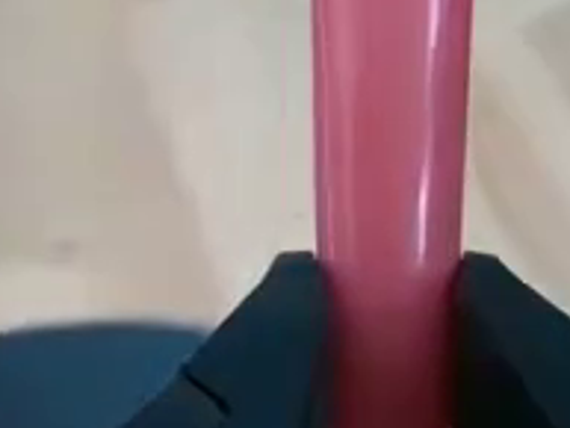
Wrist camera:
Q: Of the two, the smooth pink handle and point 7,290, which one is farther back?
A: point 7,290
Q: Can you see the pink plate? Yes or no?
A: no
